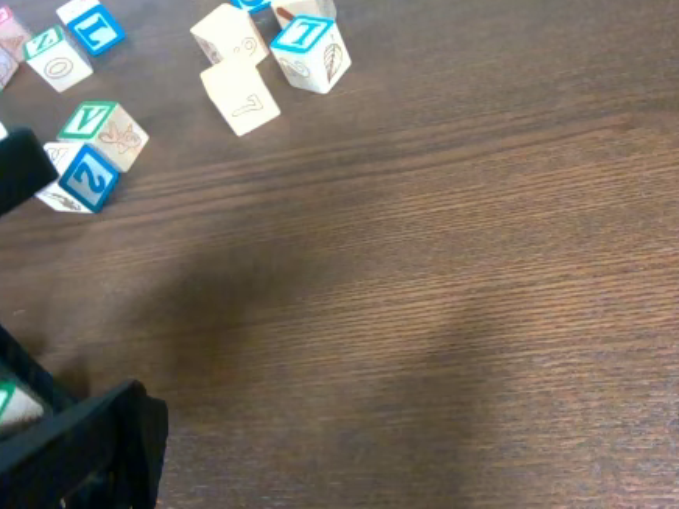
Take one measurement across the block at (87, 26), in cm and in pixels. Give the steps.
True size ≈ 3.1 cm
Edge pixels: (75, 36), (107, 11)
Size in pixels = √((107 − 75)² + (36 − 11)²) = 41 px
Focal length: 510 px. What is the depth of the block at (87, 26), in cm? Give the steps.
Distance from the camera = focal length × true size ÷ size in pixels = 510 × 3.1 ÷ 41 = 38.6 cm
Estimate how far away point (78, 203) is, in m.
0.287
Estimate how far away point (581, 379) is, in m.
0.183
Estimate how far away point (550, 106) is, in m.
0.257
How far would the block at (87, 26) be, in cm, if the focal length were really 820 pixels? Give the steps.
Distance from the camera = focal length × true size ÷ size in pixels = 820 × 3.1 ÷ 41 = 62.0 cm
